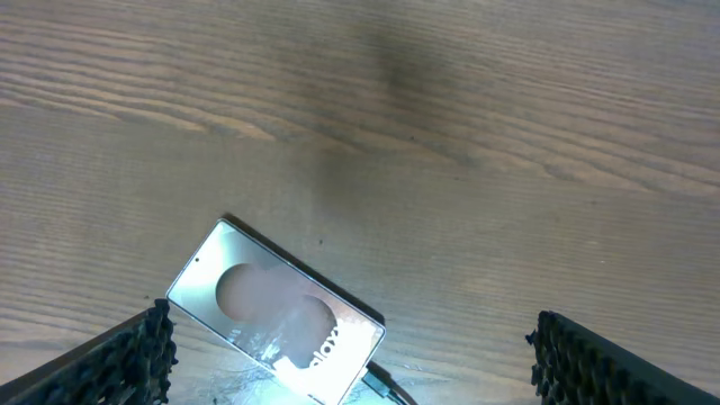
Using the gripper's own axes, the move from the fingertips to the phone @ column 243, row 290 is 3.7 inches left, 4.6 inches down and 6.2 inches forward.
